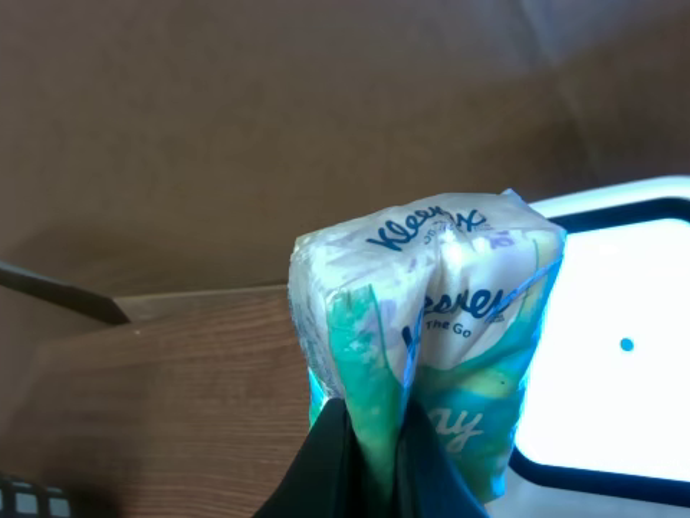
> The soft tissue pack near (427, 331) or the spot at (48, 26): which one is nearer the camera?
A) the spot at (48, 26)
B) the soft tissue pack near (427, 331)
B
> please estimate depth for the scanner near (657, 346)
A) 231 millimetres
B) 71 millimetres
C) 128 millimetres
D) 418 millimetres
C
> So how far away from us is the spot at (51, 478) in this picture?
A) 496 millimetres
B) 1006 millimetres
A
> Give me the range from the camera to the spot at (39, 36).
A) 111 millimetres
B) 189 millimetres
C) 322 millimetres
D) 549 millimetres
B
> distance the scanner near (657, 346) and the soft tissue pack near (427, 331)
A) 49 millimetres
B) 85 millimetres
B
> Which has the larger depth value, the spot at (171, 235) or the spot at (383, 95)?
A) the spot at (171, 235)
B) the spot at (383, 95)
A
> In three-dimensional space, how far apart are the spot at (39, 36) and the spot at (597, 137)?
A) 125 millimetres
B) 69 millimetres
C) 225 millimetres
C
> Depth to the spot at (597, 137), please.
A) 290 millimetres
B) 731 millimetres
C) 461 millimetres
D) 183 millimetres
D
